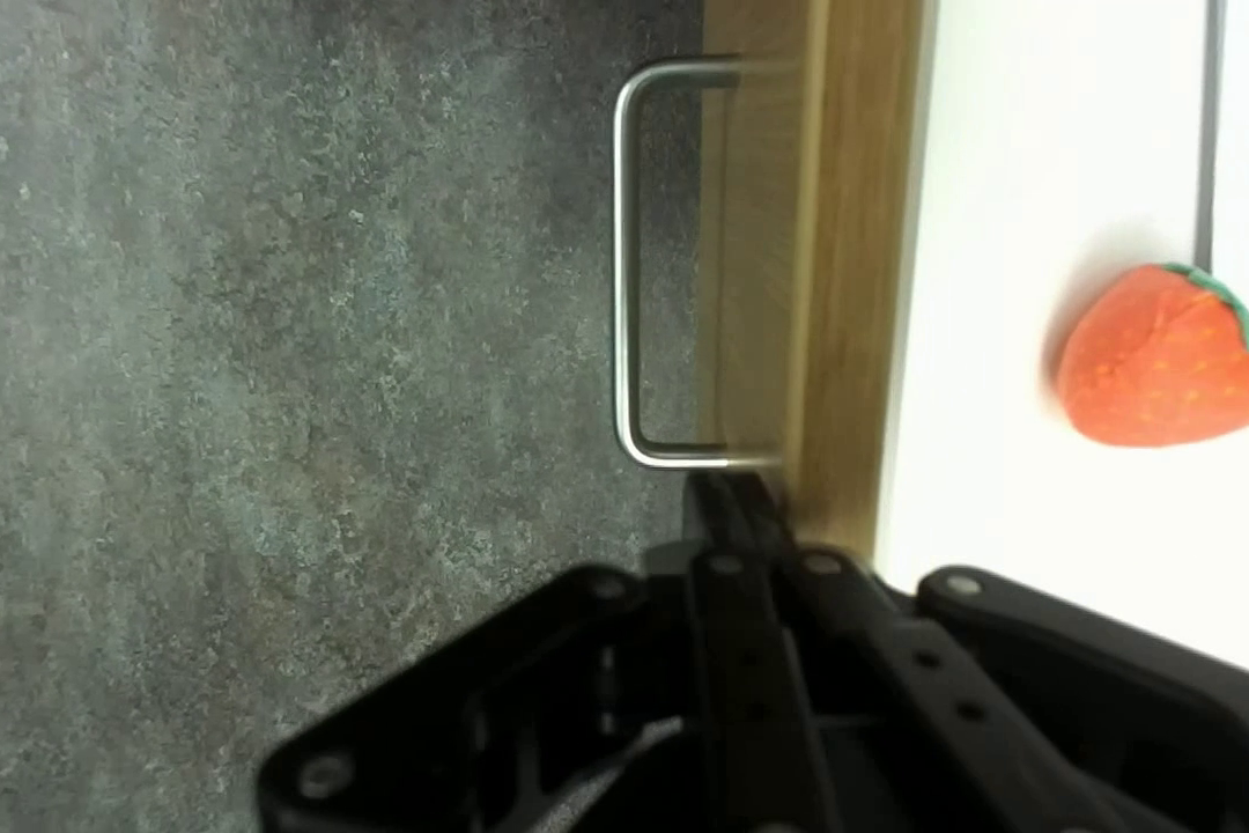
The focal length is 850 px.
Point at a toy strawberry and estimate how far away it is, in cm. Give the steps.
Position in the image: (1166, 359)
Opposite edges: (1089, 305), (1231, 432)
Span in pixels = √((1231 - 1089)² + (432 - 305)²) = 191 px
True span ≈ 5.2 cm
Distance = focal length · true span / span in pixels = 850 · 5.2 / 191 = 23.1 cm
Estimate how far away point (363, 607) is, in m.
1.196
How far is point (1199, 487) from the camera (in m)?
0.283
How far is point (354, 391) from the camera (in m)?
1.099
